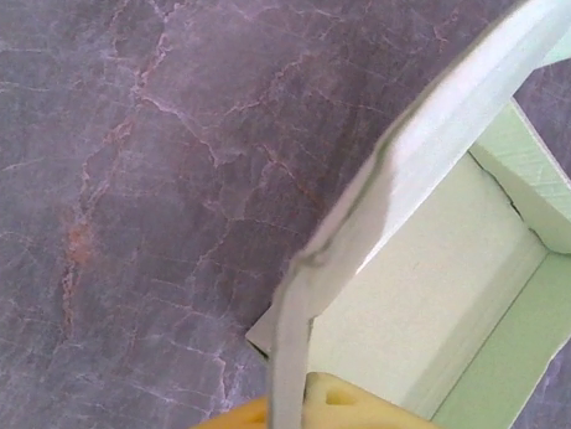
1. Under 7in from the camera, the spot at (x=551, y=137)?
no
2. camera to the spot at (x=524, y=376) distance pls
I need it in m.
0.220
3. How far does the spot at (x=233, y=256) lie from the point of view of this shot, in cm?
20.6
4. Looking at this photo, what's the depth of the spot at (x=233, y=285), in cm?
20.6
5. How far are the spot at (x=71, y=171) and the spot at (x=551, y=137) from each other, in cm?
24.7
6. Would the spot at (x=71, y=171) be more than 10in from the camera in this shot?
no
